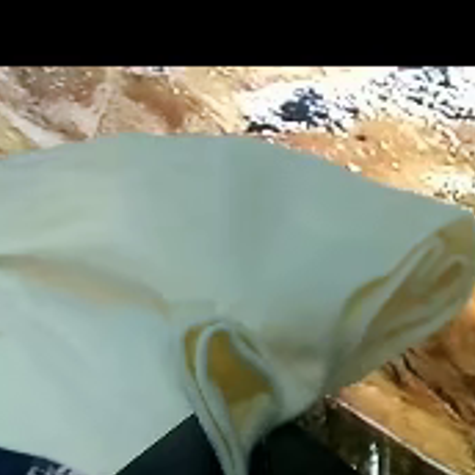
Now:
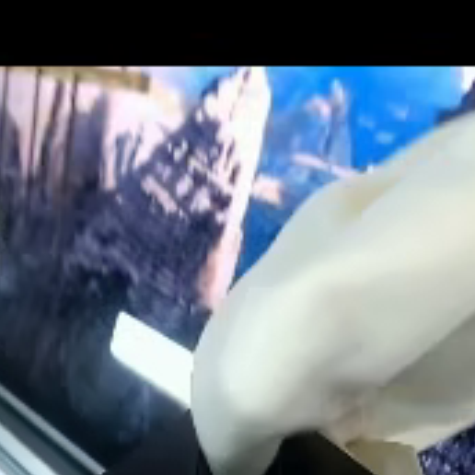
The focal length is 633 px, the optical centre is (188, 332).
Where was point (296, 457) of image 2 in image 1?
on the gripper
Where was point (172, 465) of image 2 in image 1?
on the gripper
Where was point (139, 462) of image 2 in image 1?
on the gripper
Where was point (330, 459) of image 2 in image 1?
on the gripper
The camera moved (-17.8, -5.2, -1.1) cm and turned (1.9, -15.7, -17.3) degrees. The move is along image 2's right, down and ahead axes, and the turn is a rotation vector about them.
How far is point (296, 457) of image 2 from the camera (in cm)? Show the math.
Same point in image 1: it moves with the camera, so can't triangulate
Depth ≈ 13.6 cm
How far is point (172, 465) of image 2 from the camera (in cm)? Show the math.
Same point in image 1: it moves with the camera, so can't triangulate
Depth ≈ 12.9 cm
